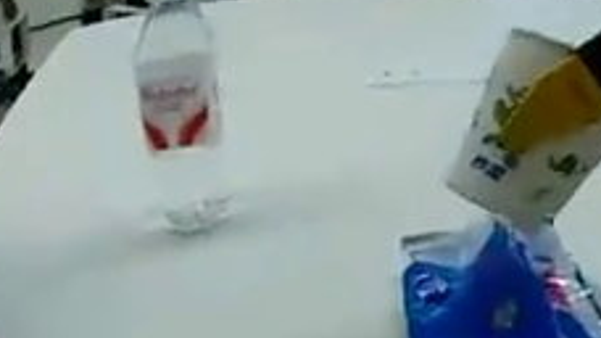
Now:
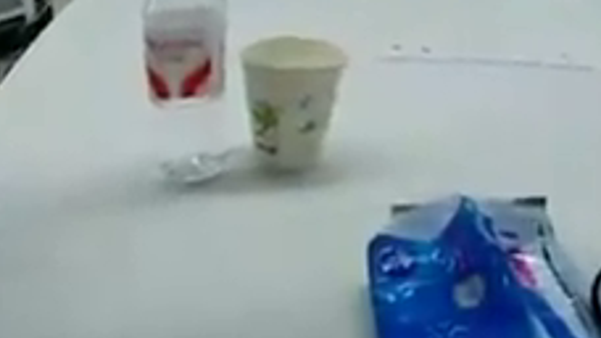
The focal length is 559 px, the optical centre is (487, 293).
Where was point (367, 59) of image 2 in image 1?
[358, 88]
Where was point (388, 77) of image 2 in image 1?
[379, 105]
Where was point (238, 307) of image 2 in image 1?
out of view
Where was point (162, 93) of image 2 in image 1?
[160, 143]
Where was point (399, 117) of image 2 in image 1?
[395, 145]
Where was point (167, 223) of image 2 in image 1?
[177, 272]
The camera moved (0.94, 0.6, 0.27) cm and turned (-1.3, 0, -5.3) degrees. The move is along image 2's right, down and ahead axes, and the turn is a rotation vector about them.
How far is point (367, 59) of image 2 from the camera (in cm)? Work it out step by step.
Same point in image 1: (358, 88)
Lens distortion: too large to triangulate
Depth by eye ≈ 54.5 cm
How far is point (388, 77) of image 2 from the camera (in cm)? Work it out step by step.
Same point in image 1: (379, 105)
Lens distortion: too large to triangulate
Depth by eye ≈ 51.5 cm
